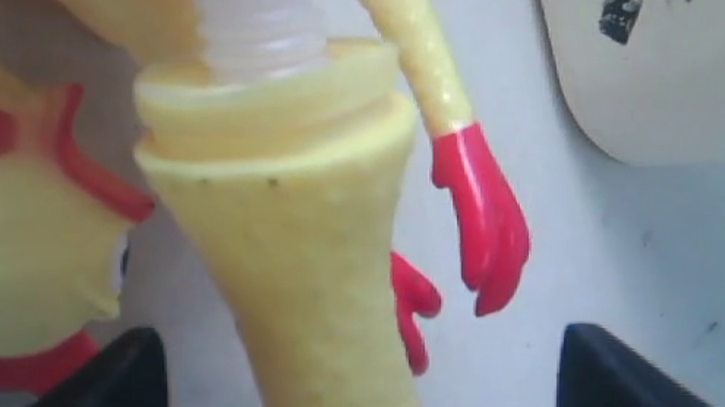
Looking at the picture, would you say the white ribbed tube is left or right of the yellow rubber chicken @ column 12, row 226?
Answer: right
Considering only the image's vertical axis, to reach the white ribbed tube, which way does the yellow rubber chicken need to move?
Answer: up
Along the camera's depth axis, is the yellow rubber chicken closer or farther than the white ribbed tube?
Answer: farther
